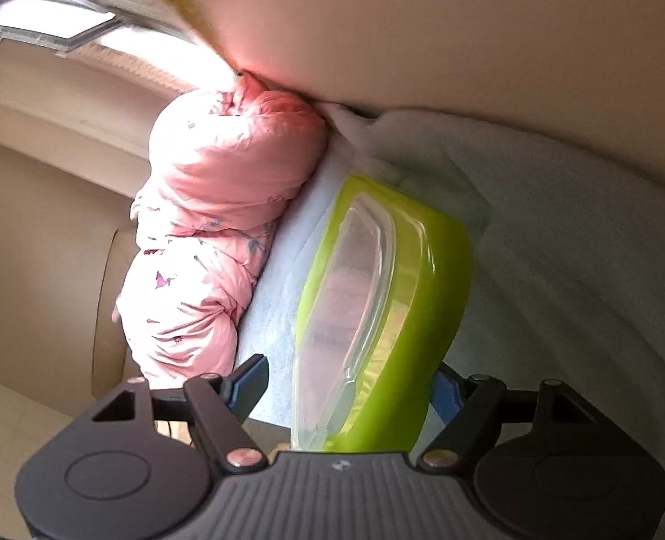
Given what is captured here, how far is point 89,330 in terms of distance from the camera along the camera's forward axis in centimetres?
214.9

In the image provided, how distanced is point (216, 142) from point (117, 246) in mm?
1734

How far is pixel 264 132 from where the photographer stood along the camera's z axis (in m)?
0.690

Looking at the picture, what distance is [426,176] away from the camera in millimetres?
337

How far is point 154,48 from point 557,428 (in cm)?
146.5

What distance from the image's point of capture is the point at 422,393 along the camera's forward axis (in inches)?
4.38

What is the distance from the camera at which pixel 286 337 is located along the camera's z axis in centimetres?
56.9

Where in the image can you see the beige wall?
(475,46)

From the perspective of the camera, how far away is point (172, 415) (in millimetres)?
80

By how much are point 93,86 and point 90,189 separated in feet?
2.550

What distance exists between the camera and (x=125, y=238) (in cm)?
192.0

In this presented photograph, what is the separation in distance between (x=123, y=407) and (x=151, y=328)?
30.65 inches

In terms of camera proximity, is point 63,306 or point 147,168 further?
point 63,306

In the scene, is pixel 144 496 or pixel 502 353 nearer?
pixel 144 496

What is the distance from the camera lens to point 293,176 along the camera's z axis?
78.5 cm

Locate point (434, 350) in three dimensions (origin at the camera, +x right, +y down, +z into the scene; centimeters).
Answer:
(3.5, 2.7, 10.8)

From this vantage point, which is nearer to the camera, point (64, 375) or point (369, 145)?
point (369, 145)

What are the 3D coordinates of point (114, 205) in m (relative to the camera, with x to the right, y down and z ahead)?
(-1.460, -0.449, 1.868)
